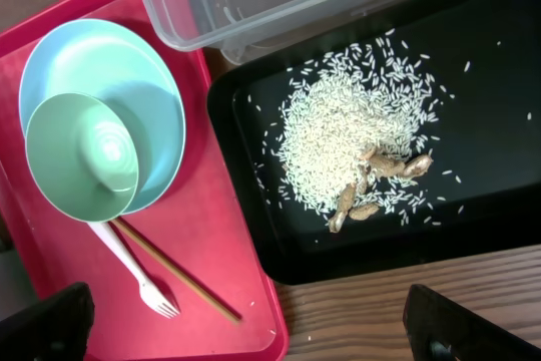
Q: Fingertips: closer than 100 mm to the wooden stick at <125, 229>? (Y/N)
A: N.
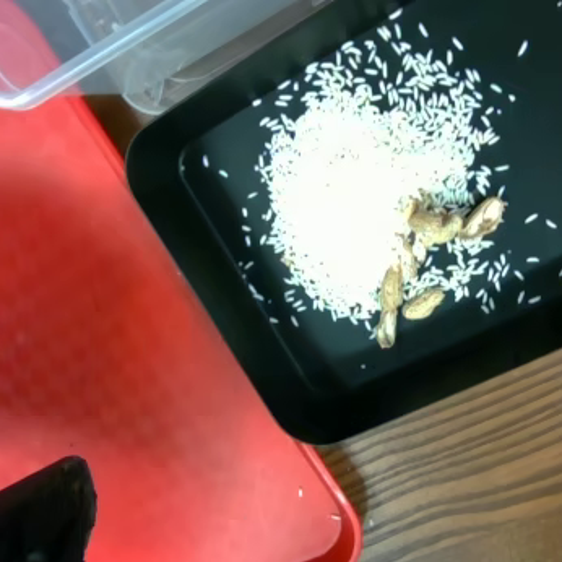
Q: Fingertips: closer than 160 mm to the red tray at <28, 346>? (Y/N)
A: N.
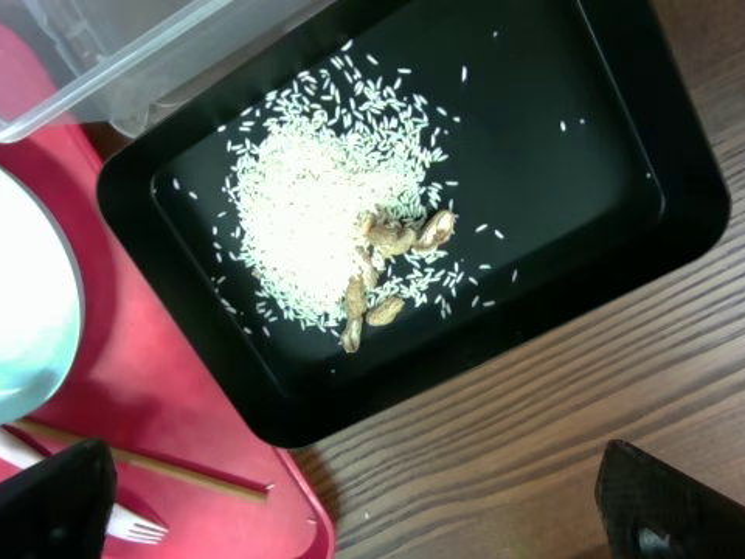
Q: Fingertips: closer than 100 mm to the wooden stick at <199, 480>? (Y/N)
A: N.
